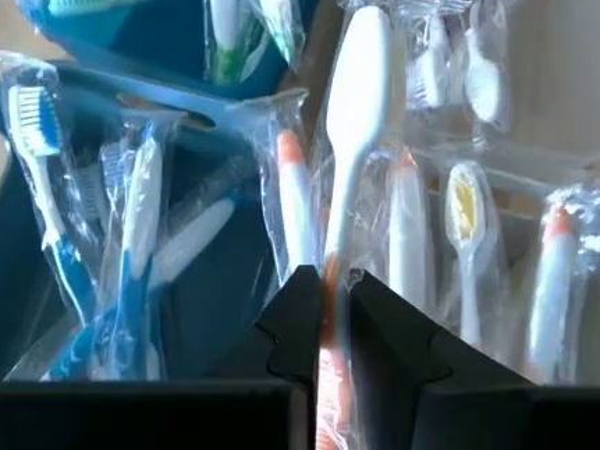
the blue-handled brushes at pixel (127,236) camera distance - 7.4in
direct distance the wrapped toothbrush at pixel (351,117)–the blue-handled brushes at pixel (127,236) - 4.9in
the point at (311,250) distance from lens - 5.9in
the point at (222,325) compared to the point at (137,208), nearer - The point at (137,208)
